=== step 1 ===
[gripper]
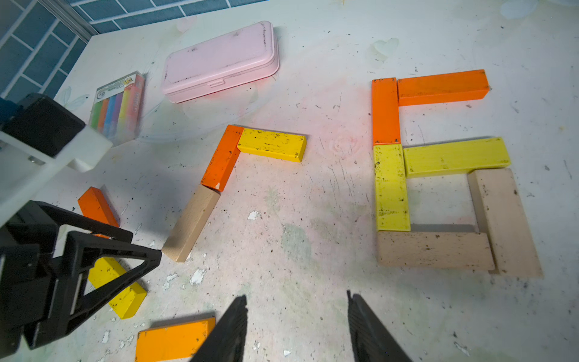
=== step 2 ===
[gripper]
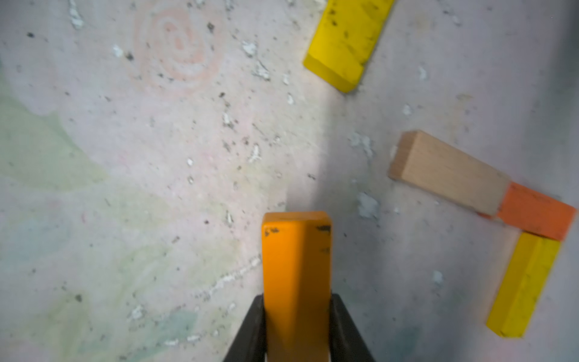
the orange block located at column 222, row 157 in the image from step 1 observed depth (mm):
277
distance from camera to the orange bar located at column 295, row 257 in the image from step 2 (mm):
78
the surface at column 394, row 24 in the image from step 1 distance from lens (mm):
302
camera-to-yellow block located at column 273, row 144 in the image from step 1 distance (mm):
264
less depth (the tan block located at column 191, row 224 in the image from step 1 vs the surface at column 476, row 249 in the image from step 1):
surface at column 476, row 249 in the image from step 1
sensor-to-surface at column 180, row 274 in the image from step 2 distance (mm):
115
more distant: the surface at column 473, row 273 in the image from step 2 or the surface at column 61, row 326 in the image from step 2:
surface at column 473, row 273 in the image from step 2
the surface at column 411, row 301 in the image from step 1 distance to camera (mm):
186
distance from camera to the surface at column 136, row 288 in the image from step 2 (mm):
111
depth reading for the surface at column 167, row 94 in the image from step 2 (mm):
99
